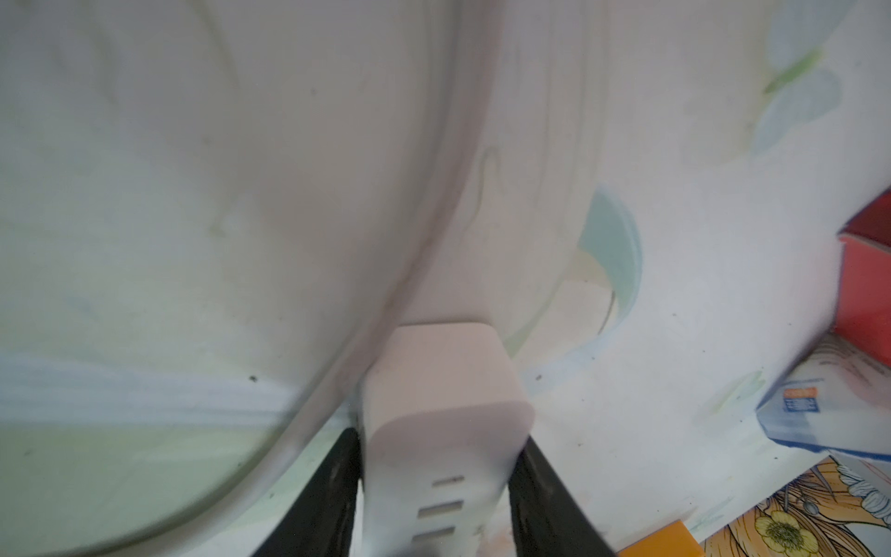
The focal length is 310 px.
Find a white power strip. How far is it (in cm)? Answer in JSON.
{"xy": [447, 409], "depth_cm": 6.7}
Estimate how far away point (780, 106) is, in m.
0.087
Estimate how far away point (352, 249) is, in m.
0.069
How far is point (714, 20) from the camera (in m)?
0.068
